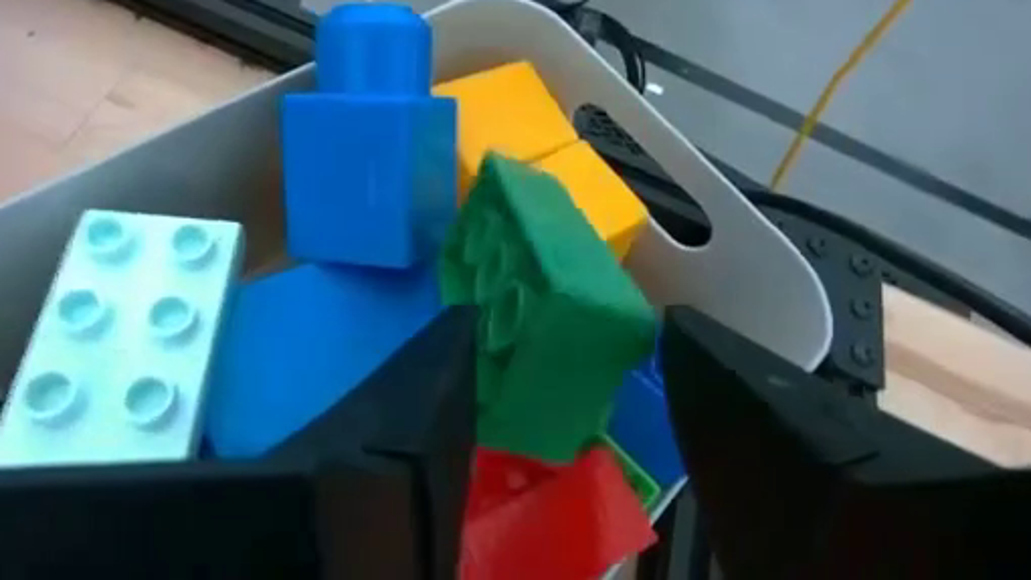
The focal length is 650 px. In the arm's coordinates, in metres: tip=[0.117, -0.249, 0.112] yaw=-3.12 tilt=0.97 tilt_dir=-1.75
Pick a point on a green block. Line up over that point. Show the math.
Green block: at (530, 263)
Where the gripper would land: (576, 329)
Gap right in the picture ≈ -0.009 m
Gap up in the picture ≈ 0.009 m
Picture right, in the arm's axes = (cos(yaw), sin(yaw)) = (cos(-3.12), sin(-3.12)) = (-1.000, -0.022)
Picture up, in the arm's axes = (-sin(yaw), cos(yaw)) = (0.022, -1.000)
Move = gap right * picture right + gap up * picture up = -0.009 * (-1.000, -0.022) + 0.009 * (0.022, -1.000) = (0.009, -0.009) m
Goal = tip + move = (0.117, -0.249) + (0.009, -0.009) = (0.126, -0.258) m
Length of the move = sqrt(0.009^2 + (-0.009)^2) = 0.013 m
Lined up already (within 0.02 m)? 0.013 < 0.02, so yes
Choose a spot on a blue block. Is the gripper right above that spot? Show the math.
Blue block: at (368, 132)
Where the gripper would land: (576, 329)
Gap right in the picture ≈ -0.039 m
Gap up in the picture ≈ 0.050 m
Picture right, in the arm's axes = (cos(yaw), sin(yaw)) = (cos(-3.12), sin(-3.12)) = (-1.000, -0.022)
Picture up, in the arm's axes = (-sin(yaw), cos(yaw)) = (0.022, -1.000)
Move = gap right * picture right + gap up * picture up = -0.039 * (-1.000, -0.022) + 0.050 * (0.022, -1.000) = (0.040, -0.049) m
Goal = tip + move = (0.117, -0.249) + (0.040, -0.049) = (0.157, -0.298) m
Length of the move = sqrt(0.040^2 + (-0.049)^2) = 0.063 m
Lined up (within 0.02 m)? 0.063 >= 0.02, so no
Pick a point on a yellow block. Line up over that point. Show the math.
Yellow block: at (615, 213)
Where the gripper would land: (576, 329)
Gap right in the picture ≈ 0.031 m
Gap up in the picture ≈ 0.058 m
Picture right, in the arm's axes = (cos(yaw), sin(yaw)) = (cos(-3.12), sin(-3.12)) = (-1.000, -0.022)
Picture up, in the arm's axes = (-sin(yaw), cos(yaw)) = (0.022, -1.000)
Move = gap right * picture right + gap up * picture up = 0.031 * (-1.000, -0.022) + 0.058 * (0.022, -1.000) = (-0.030, -0.059) m
Goal = tip + move = (0.117, -0.249) + (-0.030, -0.059) = (0.087, -0.308) m
Length of the move = sqrt((-0.030)^2 + (-0.059)^2) = 0.066 m
Lined up already (within 0.02 m)? 0.066 >= 0.02, so no
